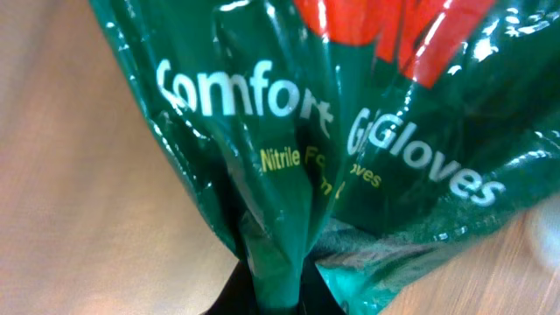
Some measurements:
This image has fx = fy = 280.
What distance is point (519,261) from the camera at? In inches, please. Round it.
8 inches
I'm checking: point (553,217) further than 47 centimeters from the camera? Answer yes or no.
No
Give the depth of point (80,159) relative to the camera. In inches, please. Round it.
10 inches
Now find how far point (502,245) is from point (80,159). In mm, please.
355 millimeters
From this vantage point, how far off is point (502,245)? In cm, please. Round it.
21 centimeters
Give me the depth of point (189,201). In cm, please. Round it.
24 centimeters
